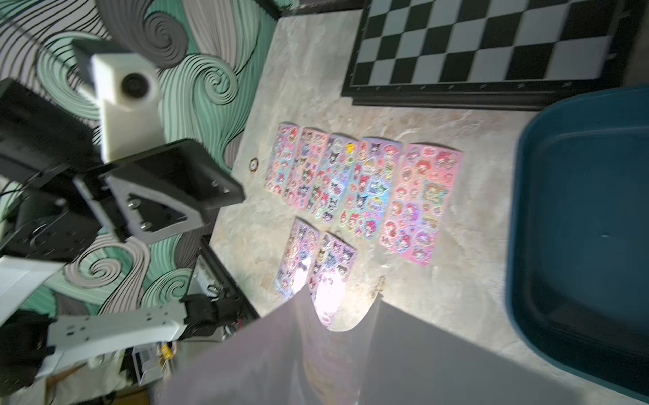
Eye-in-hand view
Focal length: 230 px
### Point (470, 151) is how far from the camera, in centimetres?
32.5 centimetres

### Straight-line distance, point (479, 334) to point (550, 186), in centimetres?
19.5 centimetres

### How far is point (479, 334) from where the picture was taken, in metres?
0.304 metres

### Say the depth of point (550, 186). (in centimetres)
26.9 centimetres

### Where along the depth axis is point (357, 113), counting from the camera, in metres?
0.443 metres

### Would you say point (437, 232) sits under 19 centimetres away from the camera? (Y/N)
N

